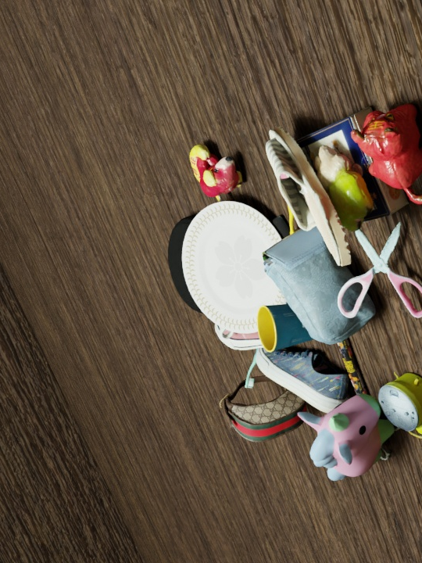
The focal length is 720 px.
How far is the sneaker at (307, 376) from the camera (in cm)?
132.8
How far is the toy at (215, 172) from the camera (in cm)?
128.1
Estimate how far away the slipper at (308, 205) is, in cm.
100.0
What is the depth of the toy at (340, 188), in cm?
97.3
